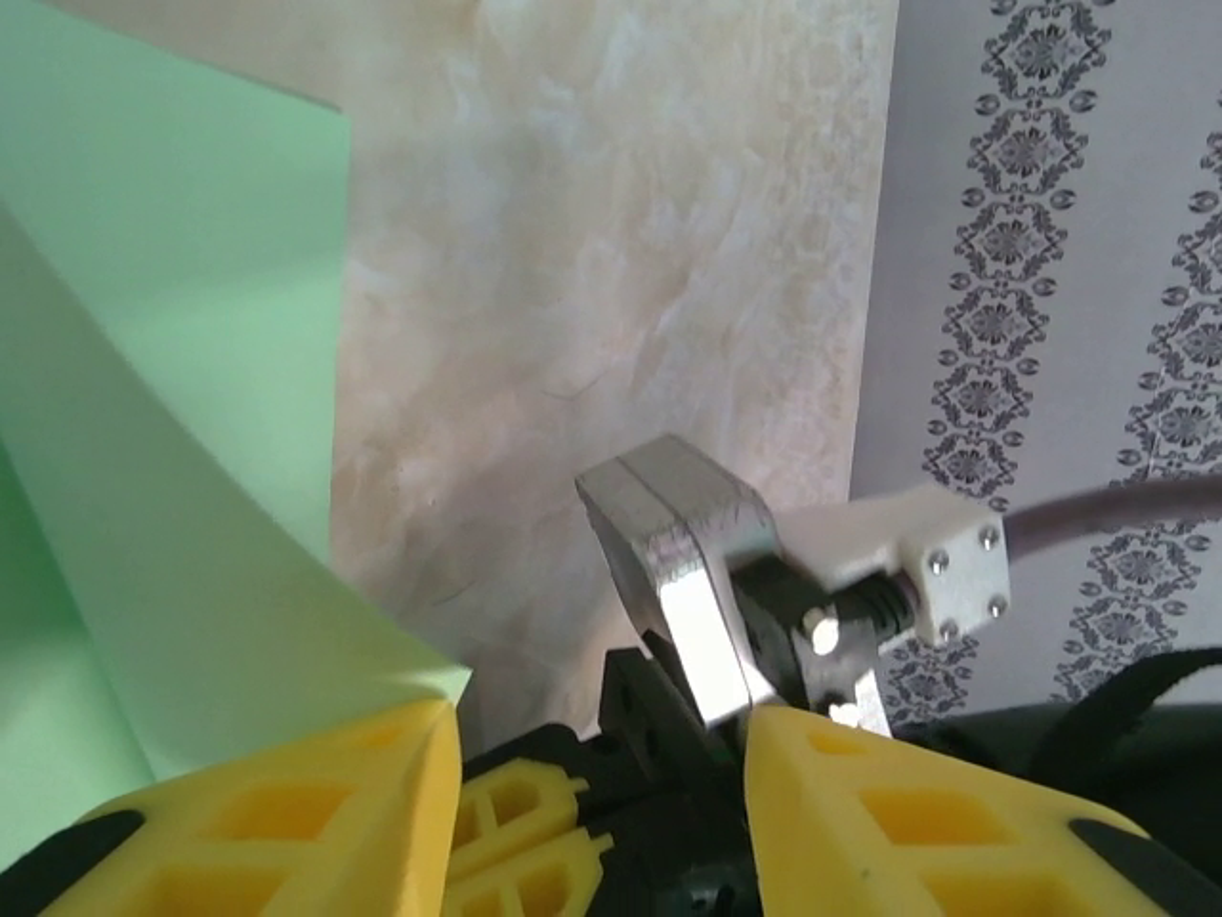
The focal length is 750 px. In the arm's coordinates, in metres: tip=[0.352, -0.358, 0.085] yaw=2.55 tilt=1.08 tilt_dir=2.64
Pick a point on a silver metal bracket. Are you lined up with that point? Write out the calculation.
Silver metal bracket: pixel (678, 574)
Where the gripper would land if it went straight down: (246, 600)
Gap right in the picture ≈ 0.025 m
Gap up in the picture ≈ 0.011 m
Picture right, in the arm's axes = (cos(yaw), sin(yaw)) = (cos(2.55), sin(2.55)) = (-0.830, 0.558)
Picture up, in the arm's axes = (-sin(yaw), cos(yaw)) = (-0.558, -0.830)
Move = gap right × picture right + gap up × picture up = 0.025 × (-0.830, 0.558) + 0.011 × (-0.558, -0.830) = (-0.027, 0.005) m
Goal = tip + move = (0.352, -0.358) + (-0.027, 0.005) = (0.325, -0.353) m
Distance to move = √((-0.027)² + 0.005²) = 0.027 m
Lined up (within 0.02 m)? 0.027 ≥ 0.02, so no
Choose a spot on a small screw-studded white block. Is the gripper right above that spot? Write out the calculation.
Small screw-studded white block: pixel (917, 562)
Where the gripper would land if it went straight down: (246, 600)
Gap right in the picture ≈ 0.042 m
Gap up in the picture ≈ 0.013 m
Picture right, in the arm's axes = (cos(yaw), sin(yaw)) = (cos(2.55), sin(2.55)) = (-0.830, 0.558)
Picture up, in the arm's axes = (-sin(yaw), cos(yaw)) = (-0.558, -0.830)
Move = gap right × picture right + gap up × picture up = 0.042 × (-0.830, 0.558) + 0.013 × (-0.558, -0.830) = (-0.042, 0.013) m
Goal = tip + move = (0.352, -0.358) + (-0.042, 0.013) = (0.310, -0.345) m
Distance to move = √((-0.042)² + 0.013²) = 0.044 m
Lined up (within 0.02 m)? 0.044 ≥ 0.02, so no
